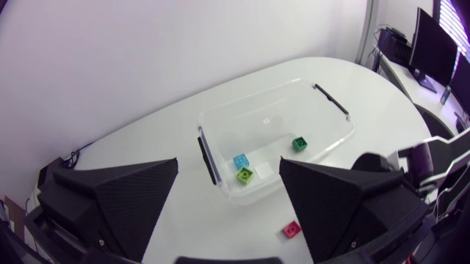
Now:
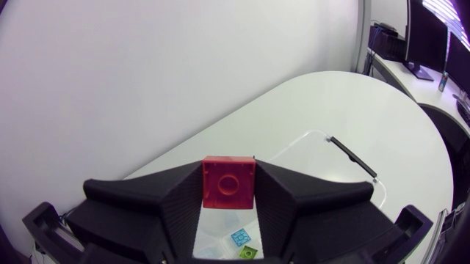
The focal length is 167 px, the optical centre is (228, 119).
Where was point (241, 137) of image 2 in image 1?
[251, 93]
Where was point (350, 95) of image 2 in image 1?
[348, 79]
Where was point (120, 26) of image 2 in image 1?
out of view
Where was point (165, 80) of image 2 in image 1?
[198, 38]
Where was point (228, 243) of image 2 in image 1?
[229, 166]
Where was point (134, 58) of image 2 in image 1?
[178, 17]
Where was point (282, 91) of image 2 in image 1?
[290, 66]
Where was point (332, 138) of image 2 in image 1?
[316, 85]
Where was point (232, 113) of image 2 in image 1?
[246, 75]
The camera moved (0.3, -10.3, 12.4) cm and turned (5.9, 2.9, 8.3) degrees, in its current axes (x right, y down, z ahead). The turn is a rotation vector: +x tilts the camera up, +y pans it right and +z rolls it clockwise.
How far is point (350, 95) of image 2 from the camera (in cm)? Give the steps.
In image 1: (348, 79)
Lens distortion: too large to triangulate
Depth ≈ 55.4 cm
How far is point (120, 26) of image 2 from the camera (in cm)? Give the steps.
In image 1: out of view, so can't triangulate
Depth ≈ 27.3 cm
